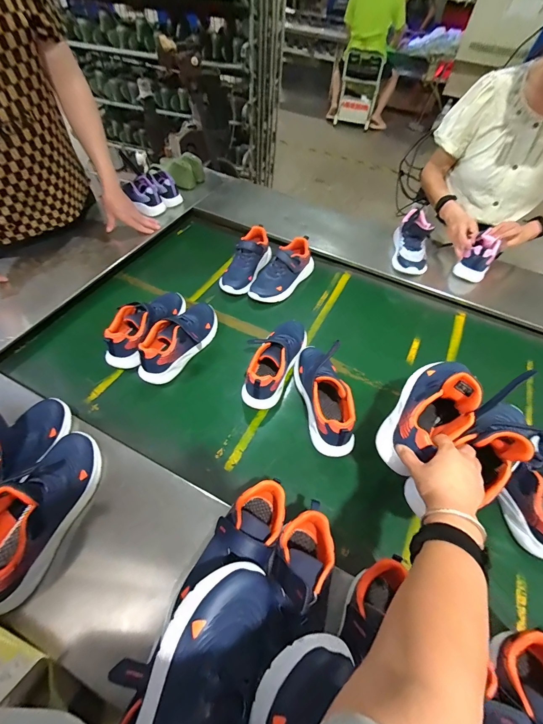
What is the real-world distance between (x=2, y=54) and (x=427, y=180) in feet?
3.802

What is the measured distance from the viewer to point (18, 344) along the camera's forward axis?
2.423 feet

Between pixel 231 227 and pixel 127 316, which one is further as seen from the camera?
pixel 231 227

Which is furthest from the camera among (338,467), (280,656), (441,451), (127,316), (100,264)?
(100,264)

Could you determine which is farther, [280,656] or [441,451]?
[441,451]

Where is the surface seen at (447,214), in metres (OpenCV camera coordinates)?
(0.555, -0.463, 0.979)

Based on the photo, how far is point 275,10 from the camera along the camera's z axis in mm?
1381

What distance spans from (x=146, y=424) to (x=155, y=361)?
0.443ft

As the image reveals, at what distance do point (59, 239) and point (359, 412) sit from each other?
987 millimetres

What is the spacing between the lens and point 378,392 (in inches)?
28.60

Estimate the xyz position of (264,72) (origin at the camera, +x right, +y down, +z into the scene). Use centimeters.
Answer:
(-3.5, -135.9, 146.0)

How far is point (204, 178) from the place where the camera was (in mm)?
1182

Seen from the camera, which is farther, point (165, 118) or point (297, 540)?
point (165, 118)

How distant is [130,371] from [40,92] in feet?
2.146

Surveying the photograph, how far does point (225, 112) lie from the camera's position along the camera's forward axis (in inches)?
50.41

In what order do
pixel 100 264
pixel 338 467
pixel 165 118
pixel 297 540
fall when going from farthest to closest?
pixel 165 118 > pixel 100 264 > pixel 338 467 > pixel 297 540

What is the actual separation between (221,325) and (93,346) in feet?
1.096

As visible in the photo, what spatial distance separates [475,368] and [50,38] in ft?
4.087

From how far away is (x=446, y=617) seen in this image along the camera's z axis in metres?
0.240

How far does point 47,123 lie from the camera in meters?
0.732

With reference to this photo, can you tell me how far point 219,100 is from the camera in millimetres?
1206

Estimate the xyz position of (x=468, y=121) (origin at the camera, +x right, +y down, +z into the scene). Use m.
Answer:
(0.571, -0.695, 0.900)

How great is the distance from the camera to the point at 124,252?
91.4 cm
